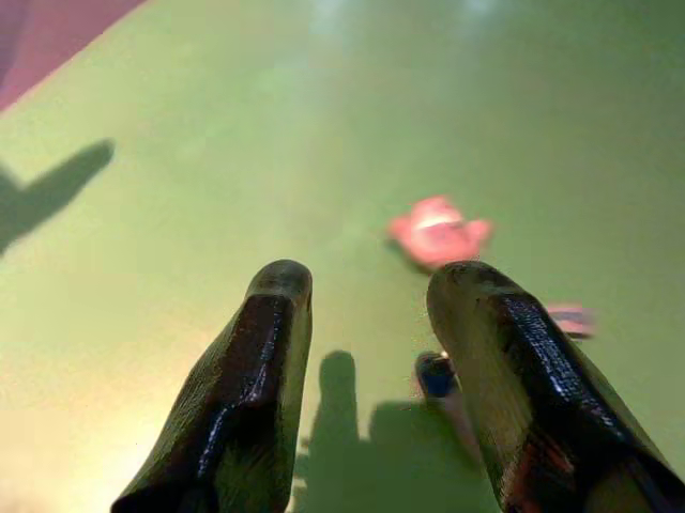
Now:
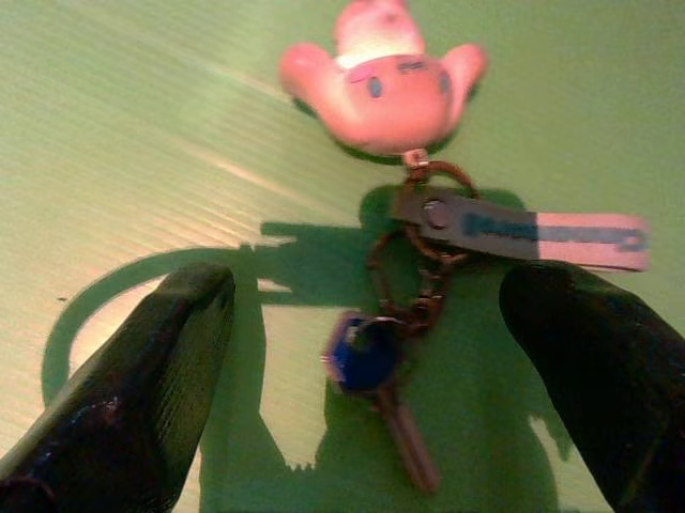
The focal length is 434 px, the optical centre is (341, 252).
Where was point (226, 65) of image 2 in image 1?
[356, 227]
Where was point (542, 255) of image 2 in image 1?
hidden
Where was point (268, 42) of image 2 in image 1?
[377, 217]
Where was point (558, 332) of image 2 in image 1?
on the gripper
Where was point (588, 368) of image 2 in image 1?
on the gripper
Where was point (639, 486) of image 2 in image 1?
on the gripper
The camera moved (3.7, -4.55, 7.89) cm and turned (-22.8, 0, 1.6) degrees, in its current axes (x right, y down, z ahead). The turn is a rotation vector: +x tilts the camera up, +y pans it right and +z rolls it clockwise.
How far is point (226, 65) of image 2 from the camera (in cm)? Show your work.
Same point in image 1: (356, 227)
Lens distortion: small
Corrected for the turn = (356, 227) rotated by (22.8, 0, -1.6) degrees = (354, 39)
Parallax in x = 354 - 226 = 128 px
Pixels from centre = 354 - 341 = 13 px
Depth = (focal length * move right - pixels from centre * move ahead) / parallax = (434 * 3.7 - 13 * 7.89) / 128 = (1605.8 - 102.57) / 128 = 1503.23 / 128 = 11.7 cm
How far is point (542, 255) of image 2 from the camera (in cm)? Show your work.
Same point in image 1: hidden, so can't triangulate
Depth ~ 11.4 cm
